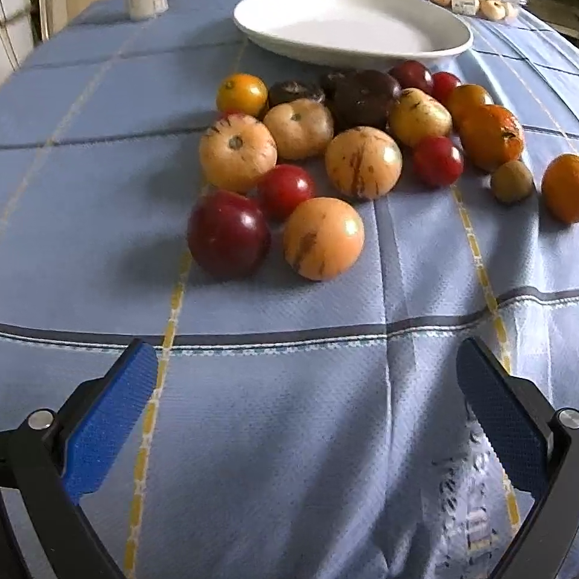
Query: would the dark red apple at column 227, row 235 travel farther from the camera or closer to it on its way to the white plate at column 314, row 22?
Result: Farther.
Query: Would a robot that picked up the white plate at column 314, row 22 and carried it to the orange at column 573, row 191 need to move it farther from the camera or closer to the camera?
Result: Closer.
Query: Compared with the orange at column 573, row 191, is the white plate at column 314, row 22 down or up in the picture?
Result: Up.
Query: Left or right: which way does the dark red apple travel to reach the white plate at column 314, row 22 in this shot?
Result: Right.
